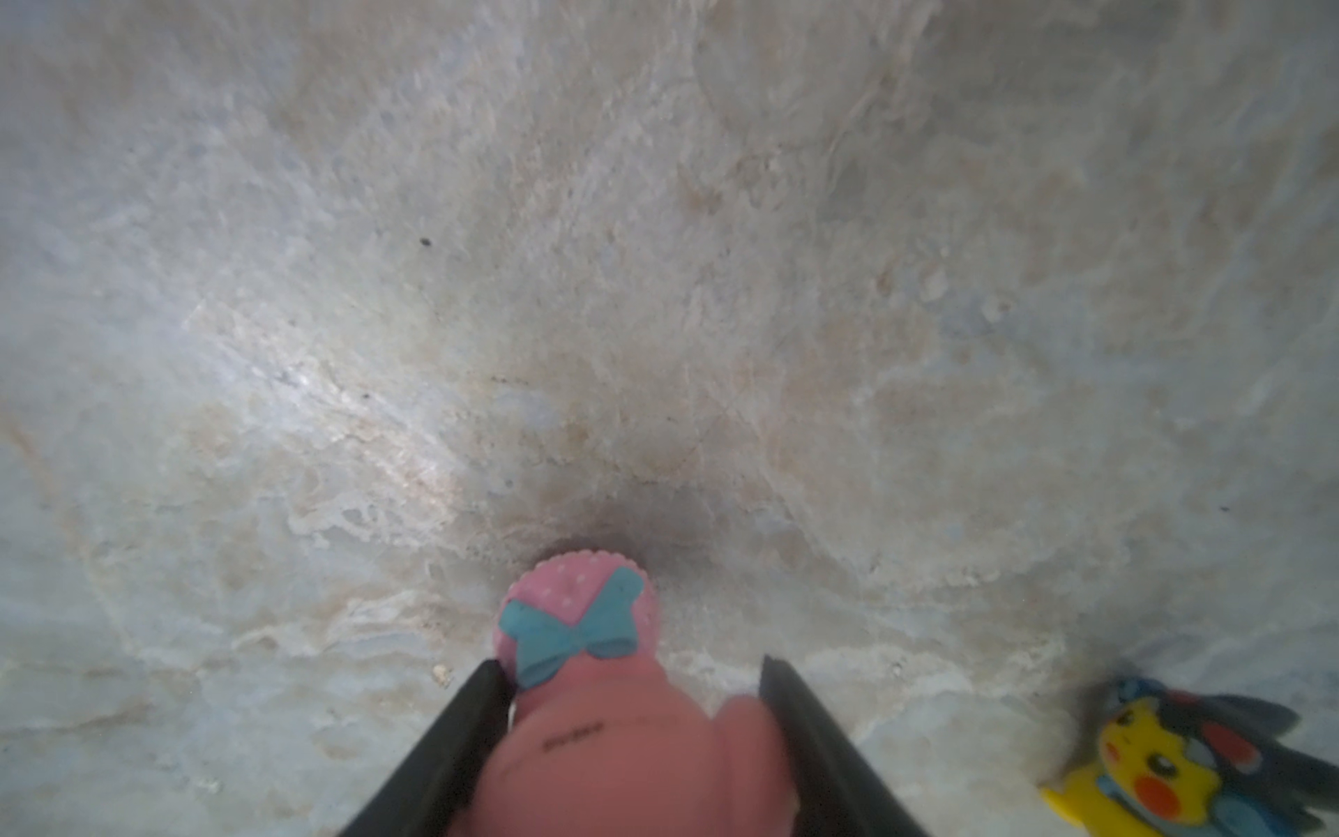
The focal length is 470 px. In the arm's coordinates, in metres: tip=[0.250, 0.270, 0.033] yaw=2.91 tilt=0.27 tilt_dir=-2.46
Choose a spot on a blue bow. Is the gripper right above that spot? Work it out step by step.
Blue bow: pixel (580, 637)
Going straight down, the gripper lands at: (629, 618)
Error right in the image ≈ -0.012 m
Error up in the image ≈ 0.016 m (measured in the arm's xy plane; from this camera angle, the point appears below the landing spot)
Image right, in the arm's axes = (cos(yaw), sin(yaw)) = (cos(2.91), sin(2.91)) = (-0.973, 0.230)
Image up, in the arm's axes = (-sin(yaw), cos(yaw)) = (-0.230, -0.973)
Move = error right * image right + error up * image up = -0.012 * (-0.973, 0.230) + 0.016 * (-0.230, -0.973) = (0.008, -0.018) m
Goal = tip + move = (0.250, 0.270) + (0.008, -0.018) = (0.258, 0.252) m
Distance to move = sqrt(0.008^2 + (-0.018)^2) = 0.01970 m
Lined up (within 0.02 m)? 0.01970 < 0.02, so yes
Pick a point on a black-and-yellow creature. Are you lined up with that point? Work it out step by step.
Black-and-yellow creature: pixel (1160, 767)
Going straight down, the gripper lands at: (629, 618)
Error right in the image ≈ 0.140 m
Error up in the image ≈ -0.042 m
Image right, in the arm's axes = (cos(yaw), sin(yaw)) = (cos(2.91), sin(2.91)) = (-0.973, 0.230)
Image up, in the arm's axes = (-sin(yaw), cos(yaw)) = (-0.230, -0.973)
Move = error right * image right + error up * image up = 0.140 * (-0.973, 0.230) + (-0.042) * (-0.230, -0.973) = (-0.127, 0.073) m
Goal = tip + move = (0.250, 0.270) + (-0.127, 0.073) = (0.123, 0.343) m
Distance to move = sqrt((-0.127)^2 + 0.073^2) = 0.146 m
Lined up (within 0.02 m)? 0.146 >= 0.02, so no
